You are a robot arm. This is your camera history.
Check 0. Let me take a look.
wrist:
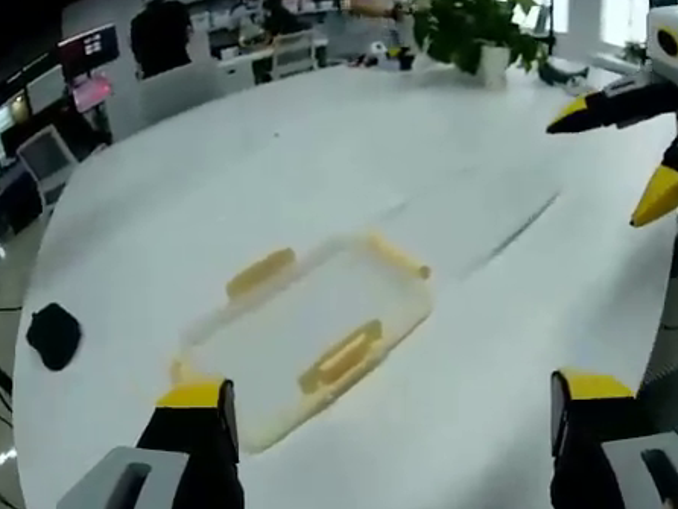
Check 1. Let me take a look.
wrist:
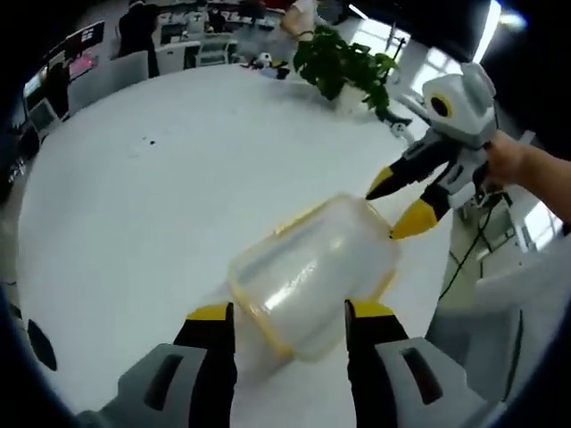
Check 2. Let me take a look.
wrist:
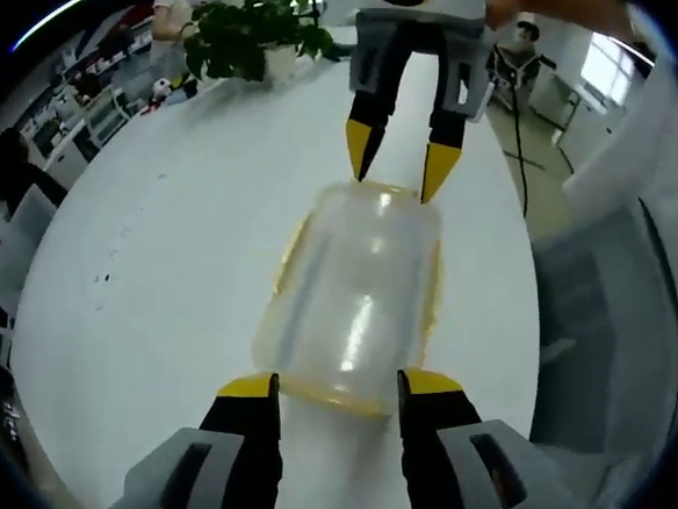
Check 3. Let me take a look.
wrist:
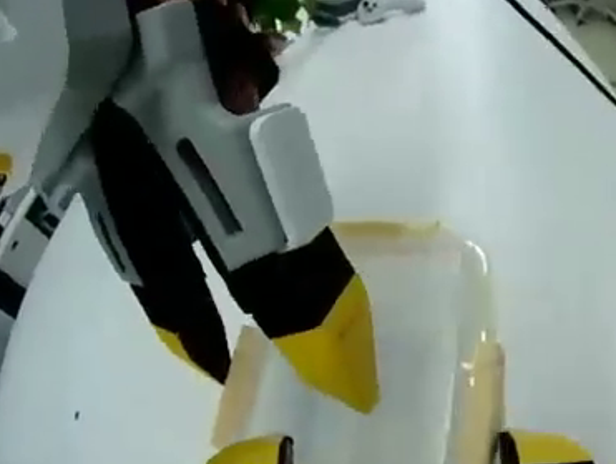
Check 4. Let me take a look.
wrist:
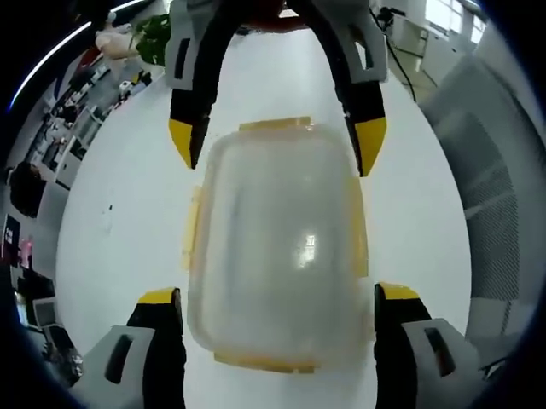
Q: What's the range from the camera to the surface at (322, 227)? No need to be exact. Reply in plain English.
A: 6 in from the camera.
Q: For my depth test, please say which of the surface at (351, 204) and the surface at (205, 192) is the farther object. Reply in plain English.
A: The surface at (205, 192).
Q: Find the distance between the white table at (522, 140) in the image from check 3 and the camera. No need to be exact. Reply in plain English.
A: It's 10 in away.
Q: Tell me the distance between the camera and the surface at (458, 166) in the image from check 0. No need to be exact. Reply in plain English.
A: About 15 in from the camera.
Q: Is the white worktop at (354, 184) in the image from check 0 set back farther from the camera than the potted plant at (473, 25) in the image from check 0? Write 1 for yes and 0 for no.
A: 0
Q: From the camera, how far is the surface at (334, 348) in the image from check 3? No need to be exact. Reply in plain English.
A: 4 in from the camera.
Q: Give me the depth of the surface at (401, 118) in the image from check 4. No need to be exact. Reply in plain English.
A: About 8 in.
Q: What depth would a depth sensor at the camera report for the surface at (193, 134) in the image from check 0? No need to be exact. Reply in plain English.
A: Roughly 26 in.
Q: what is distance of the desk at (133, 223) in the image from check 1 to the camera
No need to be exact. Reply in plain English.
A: The desk at (133, 223) in the image from check 1 sits about 8 in away.
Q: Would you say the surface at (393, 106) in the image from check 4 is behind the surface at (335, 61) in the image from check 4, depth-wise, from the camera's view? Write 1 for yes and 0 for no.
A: 1
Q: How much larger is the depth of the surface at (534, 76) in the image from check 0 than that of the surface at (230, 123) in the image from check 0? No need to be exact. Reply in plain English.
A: It's 7 in deeper.
